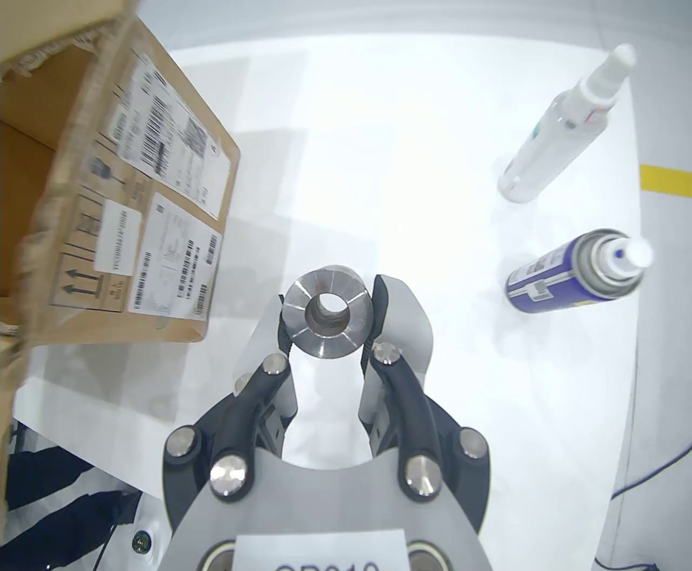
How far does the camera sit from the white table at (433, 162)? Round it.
Roughly 27 cm

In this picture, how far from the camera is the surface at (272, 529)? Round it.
Roughly 5 cm

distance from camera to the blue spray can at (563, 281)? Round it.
Roughly 16 cm

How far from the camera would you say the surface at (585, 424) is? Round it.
Roughly 21 cm

